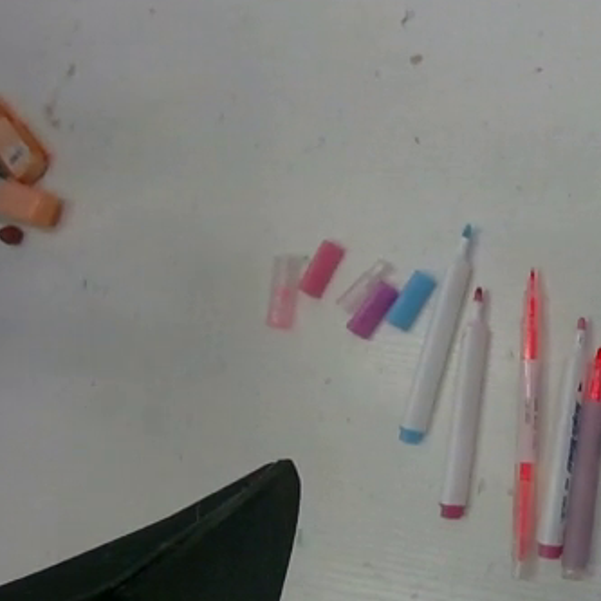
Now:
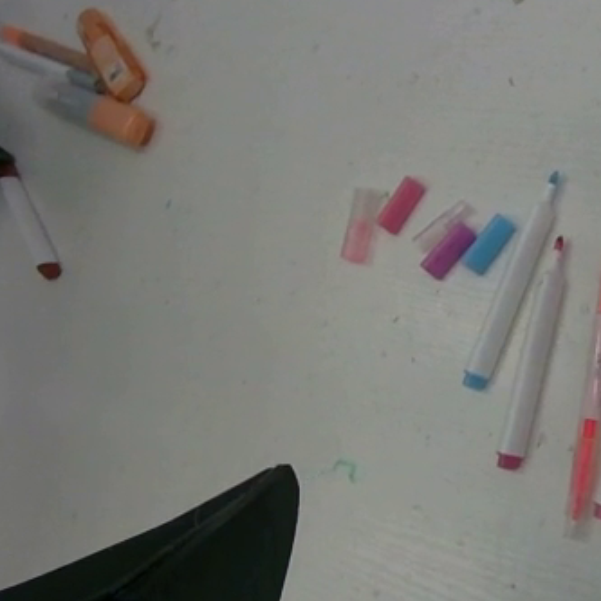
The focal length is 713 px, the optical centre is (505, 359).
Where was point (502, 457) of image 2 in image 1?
[445, 507]
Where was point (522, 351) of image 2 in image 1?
[453, 402]
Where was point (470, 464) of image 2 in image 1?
[415, 517]
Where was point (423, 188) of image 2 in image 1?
[341, 250]
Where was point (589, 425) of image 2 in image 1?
[524, 468]
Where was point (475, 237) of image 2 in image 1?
[397, 294]
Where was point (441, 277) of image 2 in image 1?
[367, 336]
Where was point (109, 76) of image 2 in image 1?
[9, 159]
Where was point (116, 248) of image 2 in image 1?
[34, 333]
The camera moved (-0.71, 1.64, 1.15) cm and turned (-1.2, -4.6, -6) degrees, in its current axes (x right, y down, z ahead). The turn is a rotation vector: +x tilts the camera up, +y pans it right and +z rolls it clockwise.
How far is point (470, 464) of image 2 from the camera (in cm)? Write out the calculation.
Match in image 1: (415, 517)
Lens distortion: small
Without the rotation = (415, 517) rotated by (1.2, 4.6, 6) degrees = (458, 493)
Shift in y = 493 - 464 = 29 px
Pixels from centre = 493 - 359 = 134 px
Depth = (focal length * move down - pixels from centre * move ahead) / shift = (713 * 1.64 - 134 * 1.15) / 29 = (1169.32 - 154.1) / 29 = 1015.22 / 29 = 35.0 cm
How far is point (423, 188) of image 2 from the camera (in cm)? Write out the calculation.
Match in image 1: (341, 250)
Lens distortion: small
Without the rotation = (341, 250) rotated by (1.2, 4.6, 6) degrees = (413, 223)
Shift in y = 223 - 188 = 35 px
Pixels from centre = 223 - 359 = -136 px
Depth = (focal length * move down - pixels from centre * move ahead) / shift = (713 * 1.64 - (-136) * 1.15) / 35 = (1169.32 - (-156.4)) / 35 = 1325.72 / 35 = 37.9 cm
